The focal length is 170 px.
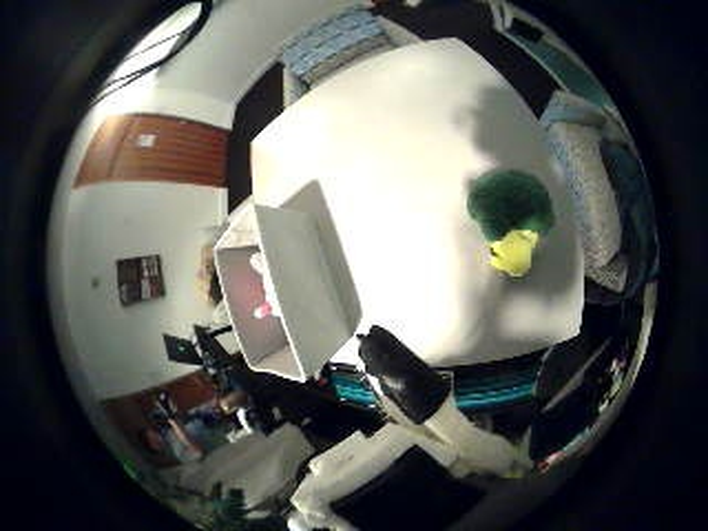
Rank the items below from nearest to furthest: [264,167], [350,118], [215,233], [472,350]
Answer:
[472,350] < [350,118] < [264,167] < [215,233]

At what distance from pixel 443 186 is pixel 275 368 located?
1.626 feet

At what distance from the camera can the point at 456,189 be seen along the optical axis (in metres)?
0.243

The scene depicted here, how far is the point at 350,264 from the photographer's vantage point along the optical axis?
0.360 metres

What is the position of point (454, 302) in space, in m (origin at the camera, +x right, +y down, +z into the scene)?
(0.189, 0.075, 0.265)

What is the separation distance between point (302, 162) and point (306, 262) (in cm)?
28.1

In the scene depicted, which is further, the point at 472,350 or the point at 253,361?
the point at 253,361

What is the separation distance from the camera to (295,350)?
23.9cm

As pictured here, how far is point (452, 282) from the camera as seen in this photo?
0.264 metres

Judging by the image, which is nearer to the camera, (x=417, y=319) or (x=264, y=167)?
(x=417, y=319)

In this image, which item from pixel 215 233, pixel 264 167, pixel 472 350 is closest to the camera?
pixel 472 350

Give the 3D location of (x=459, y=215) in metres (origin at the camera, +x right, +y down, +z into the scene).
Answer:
(0.187, -0.078, 0.248)

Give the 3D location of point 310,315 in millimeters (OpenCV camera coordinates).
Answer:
(-73, 101, 294)

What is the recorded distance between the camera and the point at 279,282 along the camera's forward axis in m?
0.262

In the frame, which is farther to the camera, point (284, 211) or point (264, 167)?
point (264, 167)

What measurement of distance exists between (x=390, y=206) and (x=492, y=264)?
0.213 m

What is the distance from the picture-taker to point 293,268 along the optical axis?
0.297 m

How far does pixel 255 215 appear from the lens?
0.260 meters

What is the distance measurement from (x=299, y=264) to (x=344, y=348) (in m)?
0.244

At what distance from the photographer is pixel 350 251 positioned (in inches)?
14.03

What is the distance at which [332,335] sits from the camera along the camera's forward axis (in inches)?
12.77

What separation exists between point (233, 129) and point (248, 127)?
2.646 ft

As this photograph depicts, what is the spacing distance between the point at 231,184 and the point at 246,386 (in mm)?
2780
